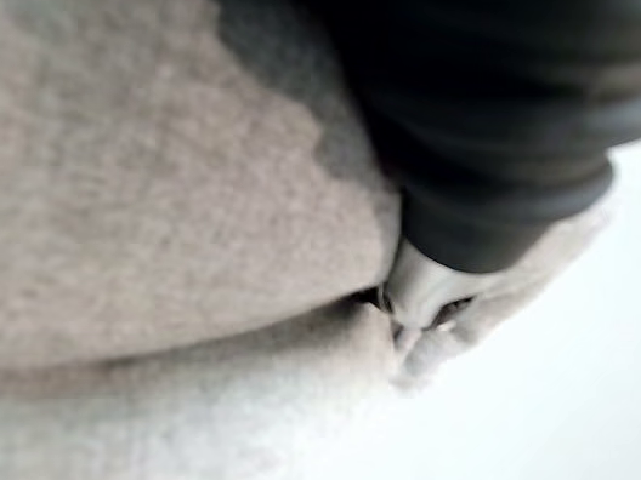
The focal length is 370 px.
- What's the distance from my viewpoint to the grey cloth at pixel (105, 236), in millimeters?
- It's about 59 mm away.
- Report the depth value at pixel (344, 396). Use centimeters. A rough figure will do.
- Its depth is about 9 cm.
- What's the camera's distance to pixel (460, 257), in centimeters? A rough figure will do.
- Approximately 8 cm.
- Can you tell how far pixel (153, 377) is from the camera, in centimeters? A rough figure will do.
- Pixel (153, 377) sits about 7 cm away.
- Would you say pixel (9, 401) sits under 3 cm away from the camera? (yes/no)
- no
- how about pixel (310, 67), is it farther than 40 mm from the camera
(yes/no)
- yes
